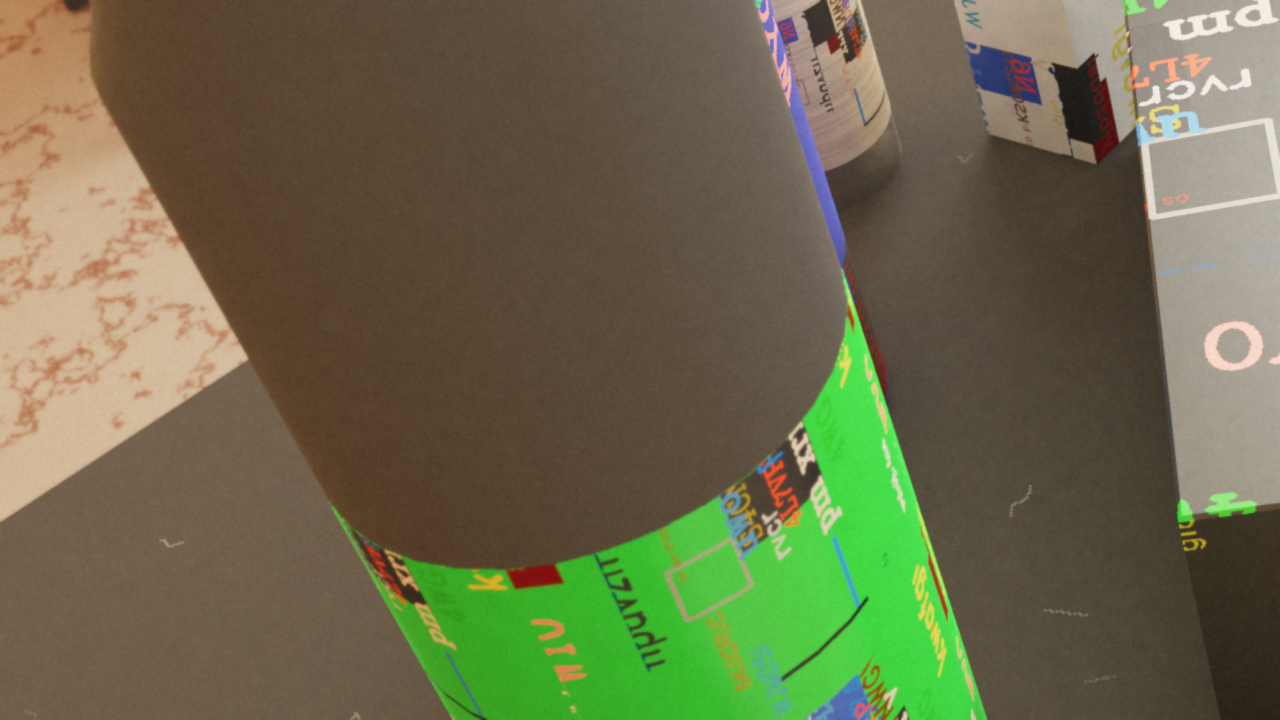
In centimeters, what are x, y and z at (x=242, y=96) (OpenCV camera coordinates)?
(-4.8, -3.2, 25.9)

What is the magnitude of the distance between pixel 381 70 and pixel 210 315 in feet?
5.60

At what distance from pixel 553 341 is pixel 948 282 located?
30.3 cm

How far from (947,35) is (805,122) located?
183 mm

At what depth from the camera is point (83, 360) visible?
1933 mm

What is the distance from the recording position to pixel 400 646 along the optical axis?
1.734 ft

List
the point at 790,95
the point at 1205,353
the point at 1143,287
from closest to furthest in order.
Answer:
the point at 1205,353 < the point at 790,95 < the point at 1143,287

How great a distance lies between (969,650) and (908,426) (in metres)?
0.08

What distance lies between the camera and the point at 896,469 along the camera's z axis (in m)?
0.34

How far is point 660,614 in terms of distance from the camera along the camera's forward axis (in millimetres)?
312

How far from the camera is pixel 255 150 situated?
26.1 centimetres

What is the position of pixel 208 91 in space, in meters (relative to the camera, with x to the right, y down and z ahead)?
(-0.053, -0.033, 0.261)

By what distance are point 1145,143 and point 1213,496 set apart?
0.352ft

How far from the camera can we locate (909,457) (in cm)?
52.3

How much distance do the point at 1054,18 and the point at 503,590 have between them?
303 millimetres

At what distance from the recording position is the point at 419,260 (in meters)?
0.27

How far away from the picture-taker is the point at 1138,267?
549 millimetres

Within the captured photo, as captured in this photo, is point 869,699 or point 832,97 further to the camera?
point 832,97

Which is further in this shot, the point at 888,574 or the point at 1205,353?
the point at 1205,353

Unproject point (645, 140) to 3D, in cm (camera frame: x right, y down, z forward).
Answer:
(0.1, -2.8, 27.1)

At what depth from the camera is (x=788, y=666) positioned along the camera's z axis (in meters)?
0.33

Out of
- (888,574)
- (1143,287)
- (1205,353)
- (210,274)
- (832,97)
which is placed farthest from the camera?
(832,97)
